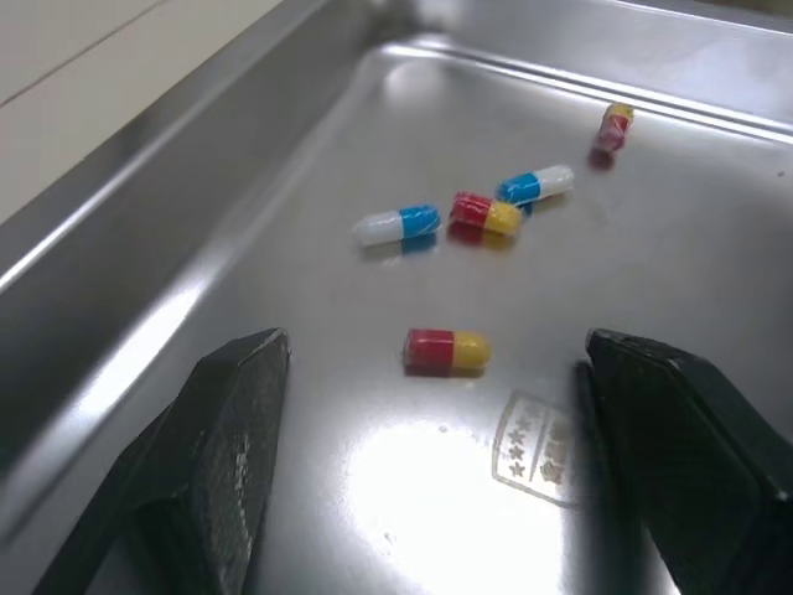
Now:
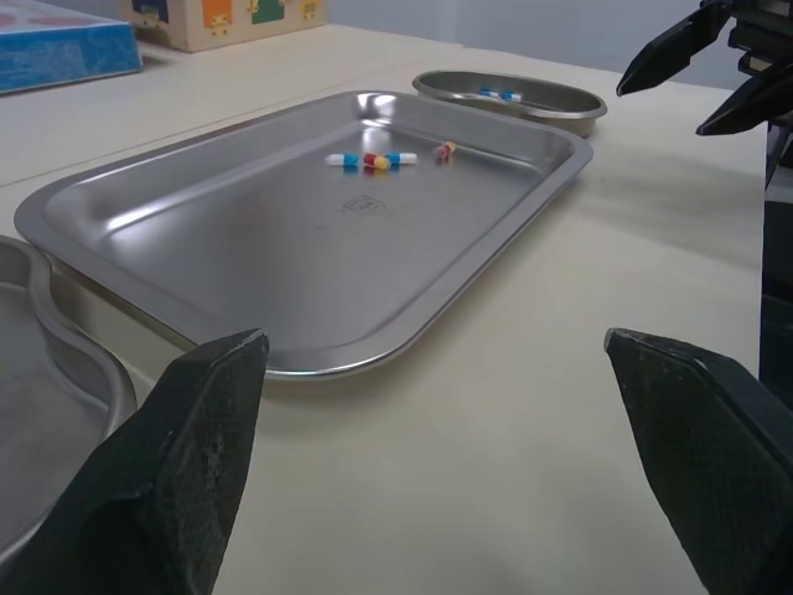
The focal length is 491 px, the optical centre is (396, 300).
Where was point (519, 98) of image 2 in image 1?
out of view
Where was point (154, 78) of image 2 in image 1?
out of view
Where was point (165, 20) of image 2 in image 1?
out of view
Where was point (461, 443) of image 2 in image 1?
out of view
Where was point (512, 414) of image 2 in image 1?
out of view
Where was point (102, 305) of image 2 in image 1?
out of view
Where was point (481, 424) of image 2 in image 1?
out of view
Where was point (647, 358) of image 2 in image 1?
on the gripper
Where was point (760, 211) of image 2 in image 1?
out of view
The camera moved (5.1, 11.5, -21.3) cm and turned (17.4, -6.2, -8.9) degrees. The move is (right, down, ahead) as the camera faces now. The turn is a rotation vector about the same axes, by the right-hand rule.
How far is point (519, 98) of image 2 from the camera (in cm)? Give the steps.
Match in image 1: out of view, so can't triangulate
Depth ≈ 49.7 cm
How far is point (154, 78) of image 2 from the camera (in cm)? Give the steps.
Match in image 1: out of view, so can't triangulate
Depth ≈ 50.1 cm
